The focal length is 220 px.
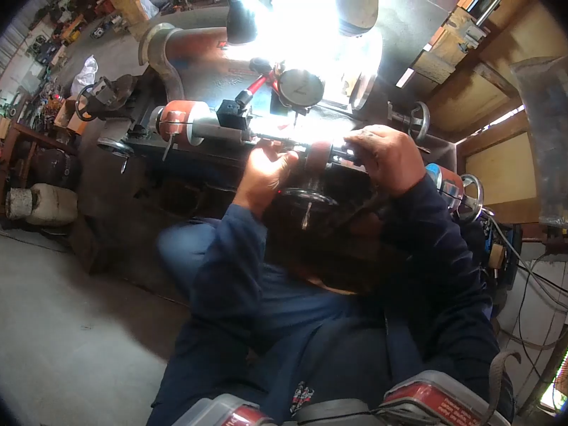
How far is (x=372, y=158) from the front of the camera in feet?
0.878

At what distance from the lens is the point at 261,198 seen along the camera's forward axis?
34.6 centimetres

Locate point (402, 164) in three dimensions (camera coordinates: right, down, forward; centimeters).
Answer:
(14.9, -6.2, 24.3)

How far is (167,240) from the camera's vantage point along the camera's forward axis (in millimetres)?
382

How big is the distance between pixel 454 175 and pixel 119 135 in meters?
0.806

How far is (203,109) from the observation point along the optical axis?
33.9 cm

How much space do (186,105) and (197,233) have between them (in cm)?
23.6

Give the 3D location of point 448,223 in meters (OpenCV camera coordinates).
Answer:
(0.236, 0.013, 0.249)

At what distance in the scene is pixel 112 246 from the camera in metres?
0.953

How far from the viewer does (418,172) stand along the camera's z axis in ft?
0.821

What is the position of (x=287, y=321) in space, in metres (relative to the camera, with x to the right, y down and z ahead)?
(0.006, 0.183, 0.337)

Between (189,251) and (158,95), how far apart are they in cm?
51.0

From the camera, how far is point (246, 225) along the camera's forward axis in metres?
0.350

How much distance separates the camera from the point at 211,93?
0.464 metres

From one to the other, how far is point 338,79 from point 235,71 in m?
0.220

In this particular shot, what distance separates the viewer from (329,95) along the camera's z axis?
0.419 m

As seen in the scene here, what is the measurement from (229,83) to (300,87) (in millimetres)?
292

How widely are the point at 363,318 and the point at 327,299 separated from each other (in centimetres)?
9.0
